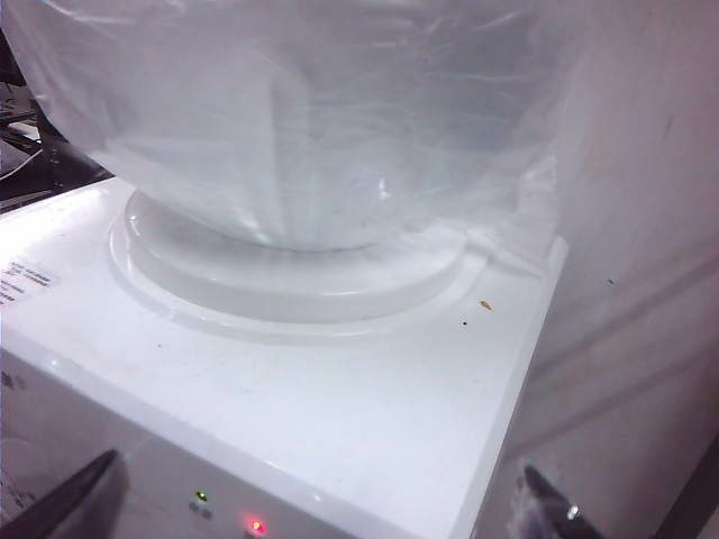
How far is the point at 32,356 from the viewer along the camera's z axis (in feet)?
0.682

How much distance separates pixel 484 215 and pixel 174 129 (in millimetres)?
142

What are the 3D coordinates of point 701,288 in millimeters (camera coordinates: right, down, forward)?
(234, 14, 357)

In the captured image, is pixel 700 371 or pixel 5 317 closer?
pixel 5 317

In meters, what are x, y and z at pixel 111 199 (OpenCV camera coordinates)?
(-0.165, -0.045, 0.333)

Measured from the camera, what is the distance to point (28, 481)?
0.255 m

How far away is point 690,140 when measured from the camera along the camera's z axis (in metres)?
0.325

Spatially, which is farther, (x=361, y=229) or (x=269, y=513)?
(x=361, y=229)

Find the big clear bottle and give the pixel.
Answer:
[303,112]

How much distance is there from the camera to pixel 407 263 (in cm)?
25.5

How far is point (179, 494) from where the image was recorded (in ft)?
0.619

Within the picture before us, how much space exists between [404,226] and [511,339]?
0.255 feet

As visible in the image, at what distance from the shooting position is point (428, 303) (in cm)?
25.7

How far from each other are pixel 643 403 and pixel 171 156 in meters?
0.398

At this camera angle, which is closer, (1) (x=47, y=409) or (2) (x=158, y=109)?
(2) (x=158, y=109)

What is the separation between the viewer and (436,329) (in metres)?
0.242

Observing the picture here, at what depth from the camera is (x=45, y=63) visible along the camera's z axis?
0.171m

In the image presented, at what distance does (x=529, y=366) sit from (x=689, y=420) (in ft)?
0.821
